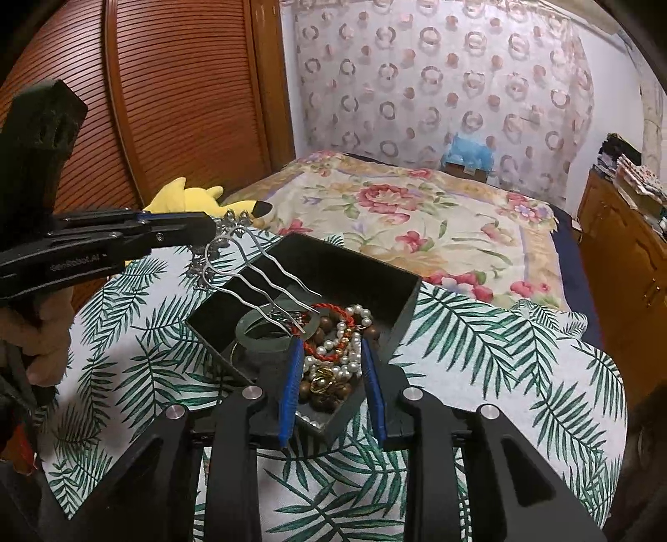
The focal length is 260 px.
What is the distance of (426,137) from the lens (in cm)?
161.0

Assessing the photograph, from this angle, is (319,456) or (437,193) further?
(437,193)

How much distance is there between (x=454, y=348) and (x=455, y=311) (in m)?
0.041

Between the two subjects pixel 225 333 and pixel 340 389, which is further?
pixel 225 333

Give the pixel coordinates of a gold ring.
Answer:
[321,382]

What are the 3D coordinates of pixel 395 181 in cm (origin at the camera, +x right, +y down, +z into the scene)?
(29.7, -46.9, 111.5)

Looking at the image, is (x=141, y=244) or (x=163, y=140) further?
(x=163, y=140)

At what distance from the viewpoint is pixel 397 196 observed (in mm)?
1012

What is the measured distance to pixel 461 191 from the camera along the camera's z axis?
101.5 cm

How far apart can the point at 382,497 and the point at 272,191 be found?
1.058 meters

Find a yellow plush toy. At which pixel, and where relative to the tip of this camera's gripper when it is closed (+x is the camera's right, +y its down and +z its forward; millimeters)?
(188, 200), offset (-407, -266, 491)

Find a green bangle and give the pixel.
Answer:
[261, 334]

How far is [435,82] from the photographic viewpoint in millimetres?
1283

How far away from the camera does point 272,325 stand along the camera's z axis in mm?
204

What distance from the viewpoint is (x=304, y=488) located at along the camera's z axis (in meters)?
0.129

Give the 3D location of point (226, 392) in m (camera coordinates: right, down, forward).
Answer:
(-0.085, 0.090, 0.182)

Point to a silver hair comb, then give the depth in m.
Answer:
[278, 287], 0.241 m

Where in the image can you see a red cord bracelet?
(334, 309)

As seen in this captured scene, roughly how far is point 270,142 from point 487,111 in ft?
4.846

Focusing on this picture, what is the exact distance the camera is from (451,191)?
3.355 ft

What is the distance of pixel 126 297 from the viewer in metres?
0.276

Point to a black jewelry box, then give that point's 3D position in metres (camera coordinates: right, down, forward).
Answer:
(400,317), at (0.043, 0.022, 0.155)

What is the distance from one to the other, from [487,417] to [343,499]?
0.402 feet
